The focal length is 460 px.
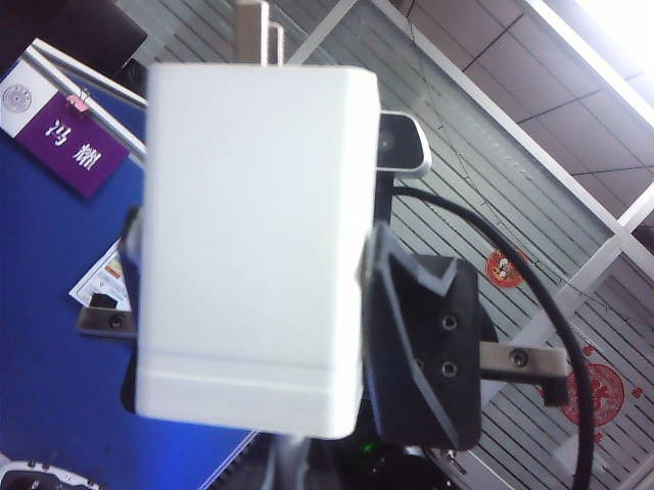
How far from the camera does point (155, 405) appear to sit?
9.3 centimetres

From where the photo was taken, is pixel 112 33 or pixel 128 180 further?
pixel 112 33

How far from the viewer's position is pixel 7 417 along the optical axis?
509mm

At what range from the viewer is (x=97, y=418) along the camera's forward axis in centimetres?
53.4

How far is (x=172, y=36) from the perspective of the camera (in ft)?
4.057

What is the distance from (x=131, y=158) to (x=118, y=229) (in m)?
0.078

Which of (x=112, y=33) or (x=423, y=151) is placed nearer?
(x=423, y=151)

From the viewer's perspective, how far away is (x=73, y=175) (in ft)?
1.586

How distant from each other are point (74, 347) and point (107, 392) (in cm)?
6.4

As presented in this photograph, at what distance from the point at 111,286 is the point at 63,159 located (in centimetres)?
14.1

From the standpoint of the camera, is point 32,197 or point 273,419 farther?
point 32,197

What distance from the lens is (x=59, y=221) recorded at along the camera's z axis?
492 millimetres

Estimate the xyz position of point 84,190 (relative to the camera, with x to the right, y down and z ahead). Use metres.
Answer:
(-0.263, -0.059, 0.488)

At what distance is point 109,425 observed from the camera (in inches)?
21.16

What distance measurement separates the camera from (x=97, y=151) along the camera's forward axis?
48.4 cm

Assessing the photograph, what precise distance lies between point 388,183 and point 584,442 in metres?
0.113

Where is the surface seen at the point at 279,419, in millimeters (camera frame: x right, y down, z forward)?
(-11, 33, 88)
